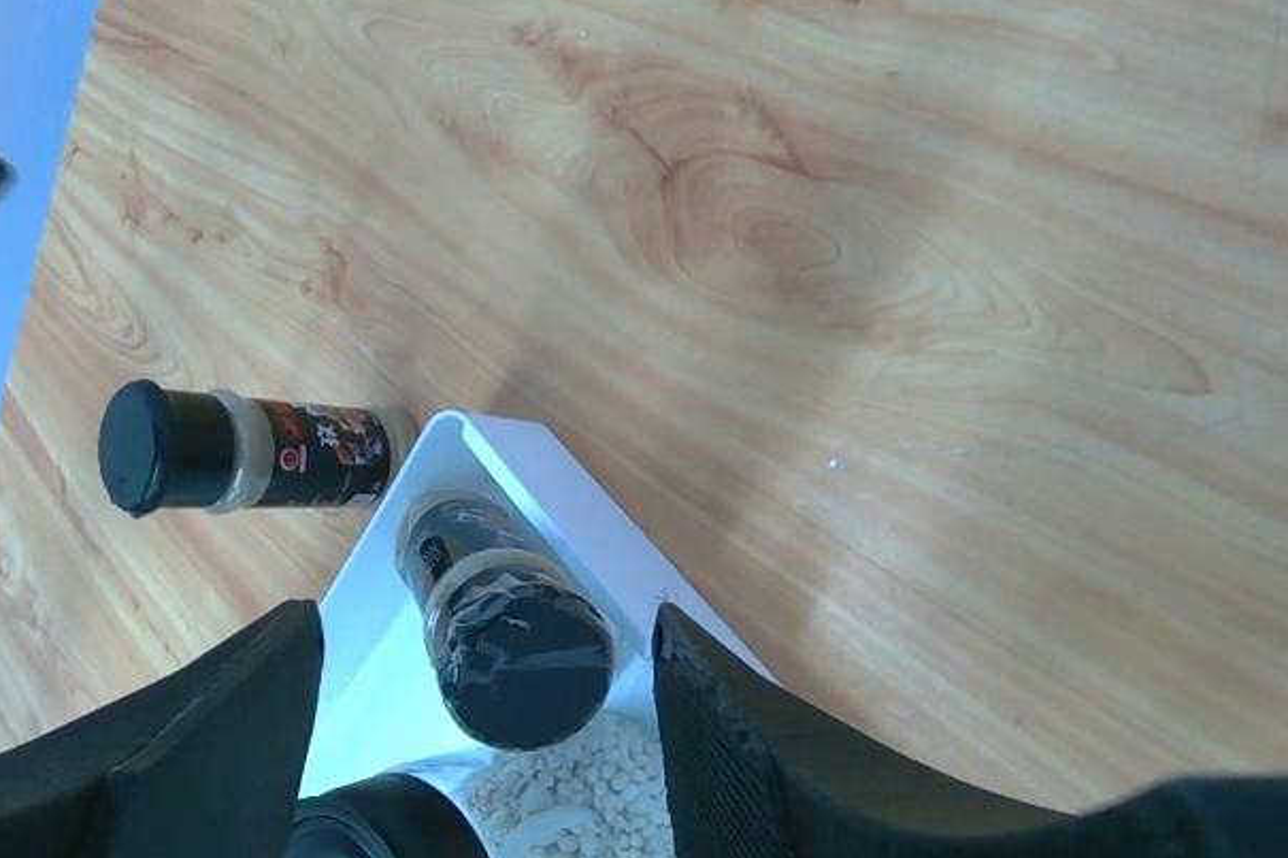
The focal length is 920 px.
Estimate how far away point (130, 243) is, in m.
0.49
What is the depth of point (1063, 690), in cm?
20.6
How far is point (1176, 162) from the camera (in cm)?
19.3
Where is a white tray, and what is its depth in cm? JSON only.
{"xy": [494, 458], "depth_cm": 26.4}
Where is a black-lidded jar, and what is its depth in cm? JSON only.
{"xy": [220, 450], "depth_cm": 27.9}
